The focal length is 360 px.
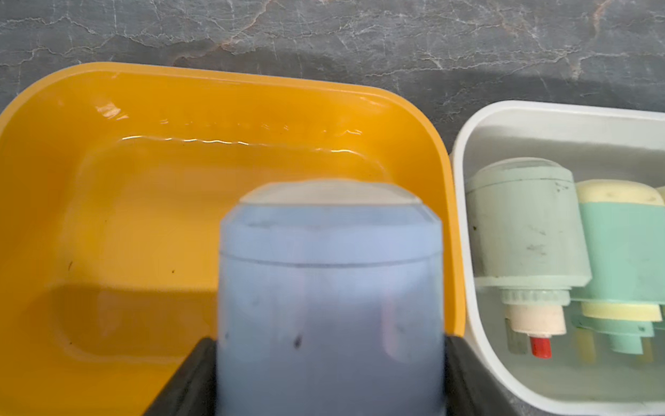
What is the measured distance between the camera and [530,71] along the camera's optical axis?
32.1 cm

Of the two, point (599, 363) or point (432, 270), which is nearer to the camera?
point (432, 270)

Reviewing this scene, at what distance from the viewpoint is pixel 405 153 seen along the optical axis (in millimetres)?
234

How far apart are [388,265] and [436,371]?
0.026 meters

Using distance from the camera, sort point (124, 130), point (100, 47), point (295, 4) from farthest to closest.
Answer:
point (295, 4)
point (100, 47)
point (124, 130)

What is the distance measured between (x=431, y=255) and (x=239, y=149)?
0.660ft

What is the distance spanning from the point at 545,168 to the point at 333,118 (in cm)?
12.4

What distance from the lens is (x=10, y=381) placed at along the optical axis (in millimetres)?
177

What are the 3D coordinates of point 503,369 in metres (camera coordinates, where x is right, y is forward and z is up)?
(0.086, 0.192, -0.074)

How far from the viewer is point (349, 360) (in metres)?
0.072

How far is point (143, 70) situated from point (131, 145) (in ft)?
0.225

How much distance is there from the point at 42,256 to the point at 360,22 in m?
0.281

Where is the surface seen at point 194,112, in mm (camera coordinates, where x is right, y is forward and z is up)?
(-88, 222, 58)

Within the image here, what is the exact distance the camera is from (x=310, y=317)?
0.071 m

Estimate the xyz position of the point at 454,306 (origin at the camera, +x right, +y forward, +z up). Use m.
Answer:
(0.064, 0.196, -0.046)

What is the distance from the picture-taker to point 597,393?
0.682 ft

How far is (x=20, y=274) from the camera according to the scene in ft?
0.651

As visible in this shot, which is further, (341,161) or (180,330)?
(341,161)

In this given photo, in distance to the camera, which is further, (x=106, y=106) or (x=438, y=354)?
(x=106, y=106)

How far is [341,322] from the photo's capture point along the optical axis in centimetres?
7.2

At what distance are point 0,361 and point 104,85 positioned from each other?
0.451ft

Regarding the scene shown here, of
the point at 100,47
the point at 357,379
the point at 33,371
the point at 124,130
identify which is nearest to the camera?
the point at 357,379

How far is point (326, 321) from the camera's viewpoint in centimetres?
7.1
